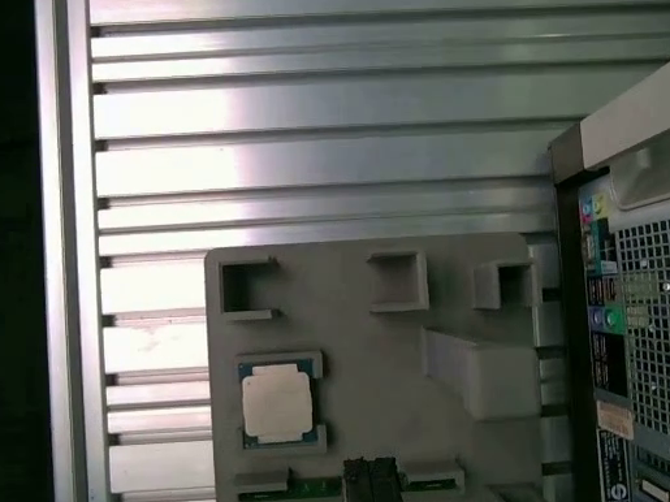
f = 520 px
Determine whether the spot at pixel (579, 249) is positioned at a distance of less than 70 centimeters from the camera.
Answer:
yes
